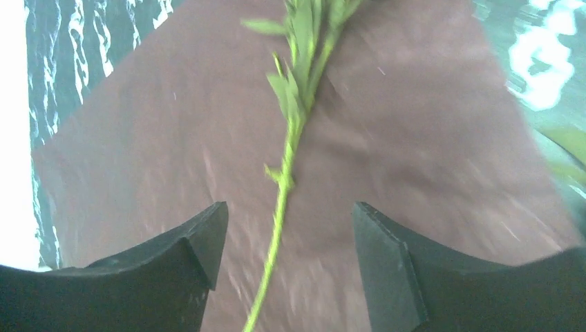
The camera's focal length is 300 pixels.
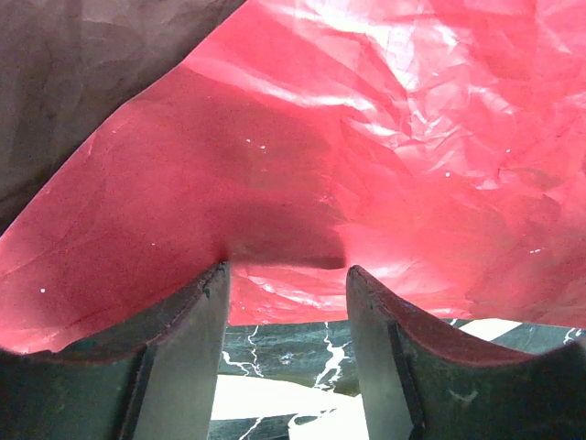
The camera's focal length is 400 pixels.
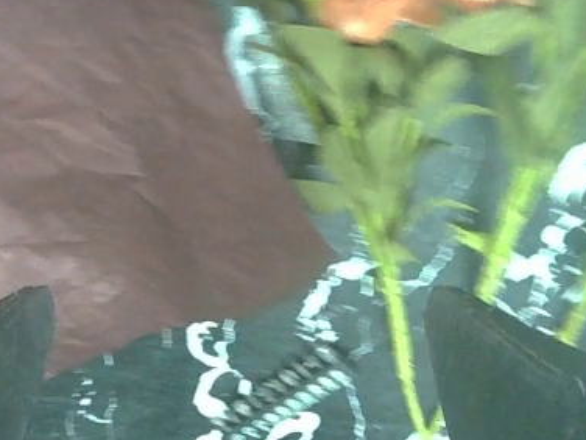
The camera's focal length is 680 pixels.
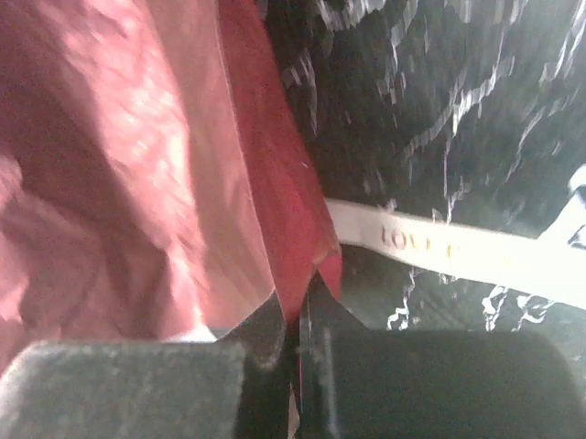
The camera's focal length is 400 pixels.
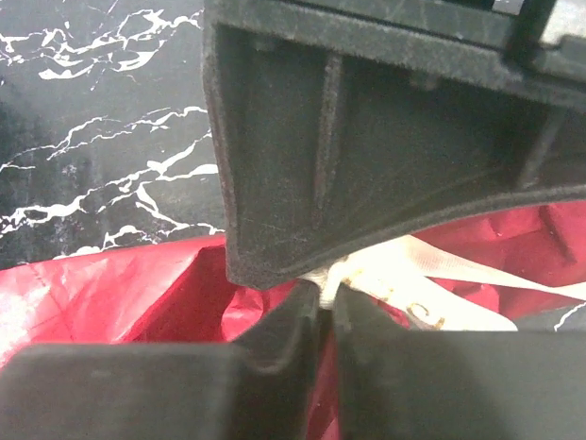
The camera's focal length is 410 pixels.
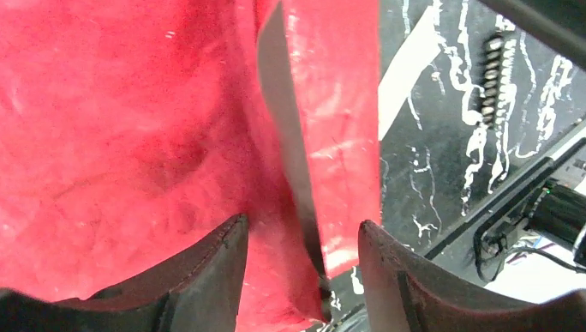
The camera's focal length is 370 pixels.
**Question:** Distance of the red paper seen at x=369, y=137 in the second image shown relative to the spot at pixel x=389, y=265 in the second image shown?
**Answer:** 6.1 centimeters

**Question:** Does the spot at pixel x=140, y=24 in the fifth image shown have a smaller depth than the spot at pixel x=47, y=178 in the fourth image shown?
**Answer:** no

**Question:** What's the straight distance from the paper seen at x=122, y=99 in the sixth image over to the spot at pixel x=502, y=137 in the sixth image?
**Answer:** 32.1 centimeters

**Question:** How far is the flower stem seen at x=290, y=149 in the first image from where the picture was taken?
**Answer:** 25.3 centimeters

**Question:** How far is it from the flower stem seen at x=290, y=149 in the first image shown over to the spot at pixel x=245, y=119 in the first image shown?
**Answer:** 5.2 centimeters

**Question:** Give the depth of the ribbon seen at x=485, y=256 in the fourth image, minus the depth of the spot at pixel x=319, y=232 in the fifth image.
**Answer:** 7.9 centimeters

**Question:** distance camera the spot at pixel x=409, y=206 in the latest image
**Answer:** 30.2 centimeters

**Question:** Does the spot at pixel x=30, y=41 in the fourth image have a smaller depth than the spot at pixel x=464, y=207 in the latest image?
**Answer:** yes

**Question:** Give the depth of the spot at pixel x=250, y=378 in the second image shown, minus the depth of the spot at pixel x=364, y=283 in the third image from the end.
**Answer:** -5.0 centimeters

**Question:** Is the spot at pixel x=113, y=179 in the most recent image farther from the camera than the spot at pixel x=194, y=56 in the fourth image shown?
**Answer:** no

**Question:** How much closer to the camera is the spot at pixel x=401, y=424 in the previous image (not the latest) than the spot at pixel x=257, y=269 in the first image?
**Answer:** 25.9 centimeters

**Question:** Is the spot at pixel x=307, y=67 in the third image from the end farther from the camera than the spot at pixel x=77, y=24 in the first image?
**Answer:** no

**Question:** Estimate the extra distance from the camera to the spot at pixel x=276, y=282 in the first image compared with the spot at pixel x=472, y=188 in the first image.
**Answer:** 7.8 centimeters

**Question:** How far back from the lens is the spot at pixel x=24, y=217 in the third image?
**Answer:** 27.0 centimeters

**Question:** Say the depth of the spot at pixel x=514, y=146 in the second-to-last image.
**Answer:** 7.0 centimeters

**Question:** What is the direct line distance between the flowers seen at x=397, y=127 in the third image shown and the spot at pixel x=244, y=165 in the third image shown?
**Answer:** 6.7 centimeters

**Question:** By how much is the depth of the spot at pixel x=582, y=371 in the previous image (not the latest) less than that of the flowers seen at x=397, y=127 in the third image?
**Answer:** 20.5 centimeters

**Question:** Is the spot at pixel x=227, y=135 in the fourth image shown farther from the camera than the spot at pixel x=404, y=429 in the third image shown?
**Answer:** no

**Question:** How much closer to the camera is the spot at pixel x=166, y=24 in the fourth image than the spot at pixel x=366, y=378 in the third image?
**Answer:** 14.2 centimeters

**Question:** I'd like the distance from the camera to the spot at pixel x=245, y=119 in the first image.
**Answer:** 27.1 centimeters

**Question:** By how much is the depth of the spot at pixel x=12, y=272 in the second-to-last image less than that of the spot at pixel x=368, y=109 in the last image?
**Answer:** 3.9 centimeters

